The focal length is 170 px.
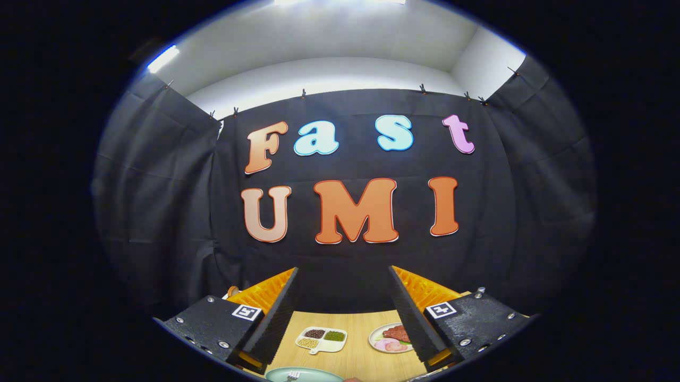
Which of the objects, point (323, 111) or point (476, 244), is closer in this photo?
point (476, 244)

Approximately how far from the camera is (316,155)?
0.762 metres

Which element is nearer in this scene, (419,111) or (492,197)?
(492,197)

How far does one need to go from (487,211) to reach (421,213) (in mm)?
375

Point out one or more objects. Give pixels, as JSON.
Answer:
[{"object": "wooden table", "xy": [356, 358]}, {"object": "black cloth wall", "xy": [159, 212]}, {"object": "pale green plate", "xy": [311, 372]}]

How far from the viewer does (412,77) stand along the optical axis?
79.5 cm

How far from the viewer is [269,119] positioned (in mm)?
827

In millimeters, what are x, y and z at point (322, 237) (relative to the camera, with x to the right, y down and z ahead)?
(-91, 192, 714)

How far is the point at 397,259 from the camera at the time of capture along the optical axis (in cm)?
66.7

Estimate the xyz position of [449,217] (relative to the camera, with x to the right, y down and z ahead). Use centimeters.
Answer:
(46.0, 10.0, 65.9)

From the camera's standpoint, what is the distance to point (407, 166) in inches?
27.73

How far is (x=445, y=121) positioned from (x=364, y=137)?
45.5 cm

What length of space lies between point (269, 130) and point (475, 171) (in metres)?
1.084

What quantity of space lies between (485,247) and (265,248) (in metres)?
1.083

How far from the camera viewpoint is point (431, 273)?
0.641 m

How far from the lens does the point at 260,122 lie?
83.3cm

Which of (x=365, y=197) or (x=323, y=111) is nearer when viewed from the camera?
(x=365, y=197)

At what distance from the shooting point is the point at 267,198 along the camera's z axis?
771 mm
